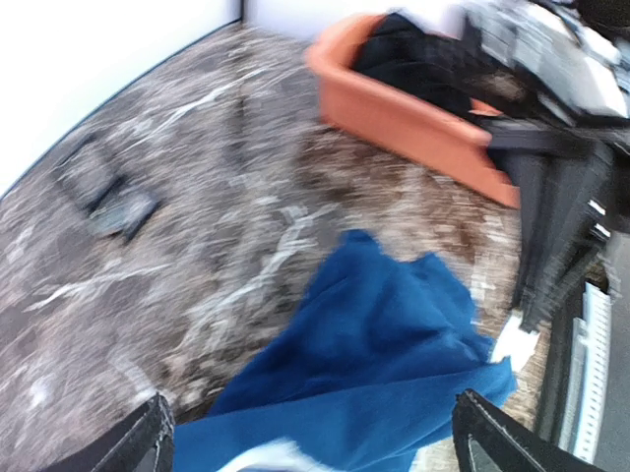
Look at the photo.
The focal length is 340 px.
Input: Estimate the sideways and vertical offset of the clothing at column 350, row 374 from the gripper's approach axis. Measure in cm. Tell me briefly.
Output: You'd move 3.2 centimetres right and 11.5 centimetres down.
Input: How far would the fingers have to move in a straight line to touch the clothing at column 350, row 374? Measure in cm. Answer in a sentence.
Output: The distance separating the clothing at column 350, row 374 from the fingertips is 17.2 centimetres.
